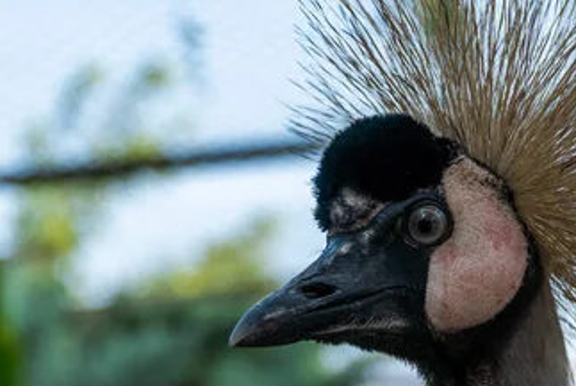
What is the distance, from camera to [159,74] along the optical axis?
316cm

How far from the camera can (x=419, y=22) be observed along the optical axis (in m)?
1.82

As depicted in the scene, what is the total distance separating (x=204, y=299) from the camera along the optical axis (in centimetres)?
620

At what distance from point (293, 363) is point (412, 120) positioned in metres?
4.86

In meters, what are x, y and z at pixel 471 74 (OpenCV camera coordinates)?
(0.22, -0.14, 1.77)

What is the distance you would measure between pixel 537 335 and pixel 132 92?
2.24 m

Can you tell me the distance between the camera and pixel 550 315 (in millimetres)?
1697

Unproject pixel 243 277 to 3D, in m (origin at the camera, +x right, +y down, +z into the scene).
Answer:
(-0.20, 0.38, 6.58)

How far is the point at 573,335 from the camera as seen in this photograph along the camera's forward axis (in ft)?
5.91

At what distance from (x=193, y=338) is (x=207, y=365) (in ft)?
0.55

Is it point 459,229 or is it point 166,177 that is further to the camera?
point 166,177

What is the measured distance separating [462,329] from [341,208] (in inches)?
7.7

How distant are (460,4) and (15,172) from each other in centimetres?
185

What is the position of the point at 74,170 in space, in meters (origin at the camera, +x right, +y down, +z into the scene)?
(-0.48, -0.05, 3.37)

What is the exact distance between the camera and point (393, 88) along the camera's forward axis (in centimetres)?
181

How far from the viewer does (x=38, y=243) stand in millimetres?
7156

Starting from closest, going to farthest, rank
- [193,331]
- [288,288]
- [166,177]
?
[288,288] < [166,177] < [193,331]

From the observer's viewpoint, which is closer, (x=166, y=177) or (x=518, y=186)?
(x=518, y=186)

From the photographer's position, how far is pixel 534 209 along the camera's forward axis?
171 centimetres

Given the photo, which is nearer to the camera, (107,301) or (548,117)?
(548,117)

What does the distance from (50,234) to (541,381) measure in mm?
5630

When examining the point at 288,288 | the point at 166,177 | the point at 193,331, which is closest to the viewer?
the point at 288,288

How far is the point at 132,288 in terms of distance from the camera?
21.0 feet
